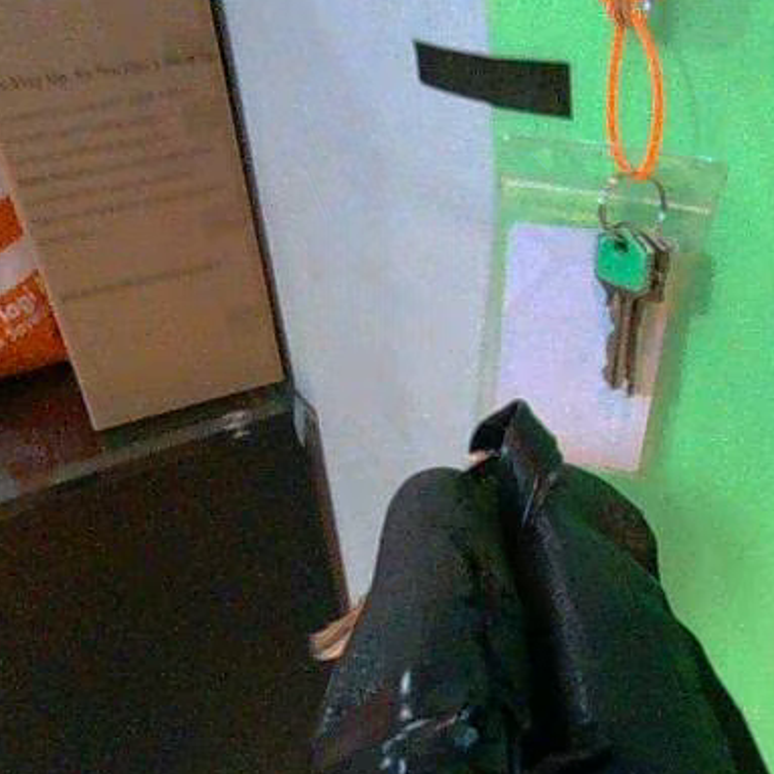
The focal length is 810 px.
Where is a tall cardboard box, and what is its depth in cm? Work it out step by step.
Location: (112, 184)
Edge pixels: (15, 197), (237, 136)
Size in the image = sqrt((237 - 15)^2 + (197 - 136)^2) = 230 px
Real size ≈ 15.8 cm
Distance from the camera = focal length * real size / size in the image = 810 * 15.8 / 230 = 55.6 cm
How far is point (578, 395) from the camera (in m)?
0.258
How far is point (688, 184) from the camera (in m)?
0.228
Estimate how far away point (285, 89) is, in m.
0.501
